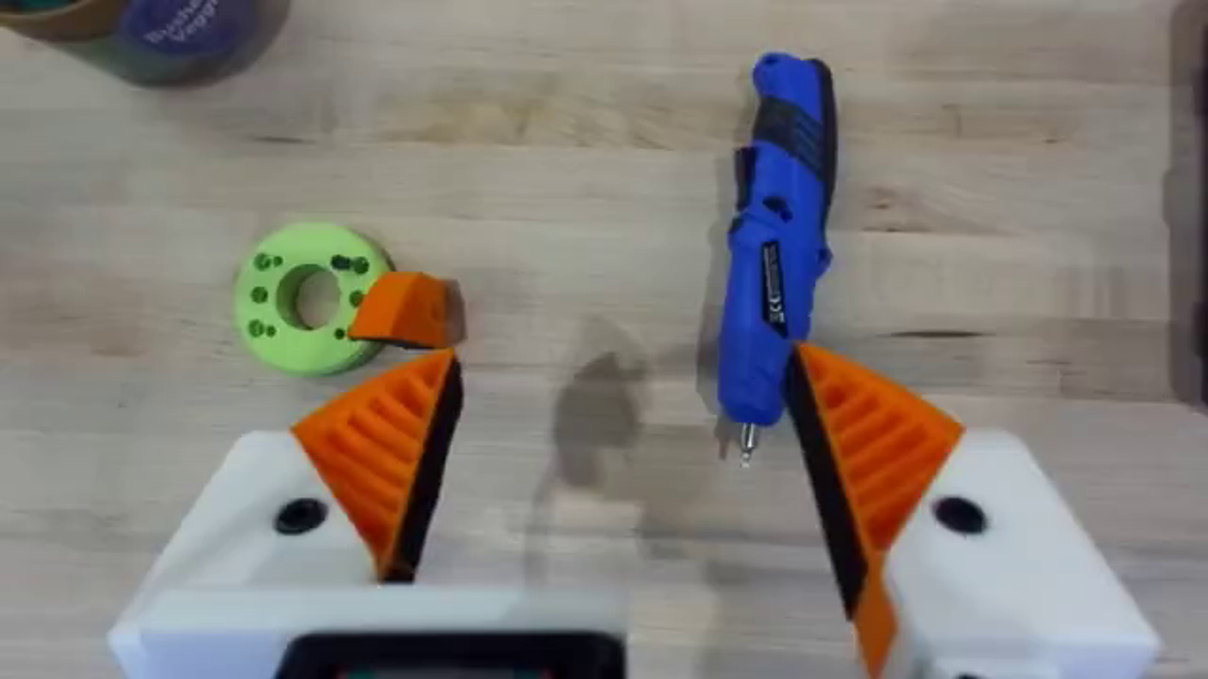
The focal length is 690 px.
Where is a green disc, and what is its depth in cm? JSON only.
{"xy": [308, 248], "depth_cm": 39.2}
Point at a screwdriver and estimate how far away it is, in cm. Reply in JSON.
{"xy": [786, 161], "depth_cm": 36.7}
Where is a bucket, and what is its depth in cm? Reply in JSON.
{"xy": [157, 40], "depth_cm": 37.1}
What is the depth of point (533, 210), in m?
0.409
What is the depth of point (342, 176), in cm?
41.7
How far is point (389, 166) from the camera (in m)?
0.416
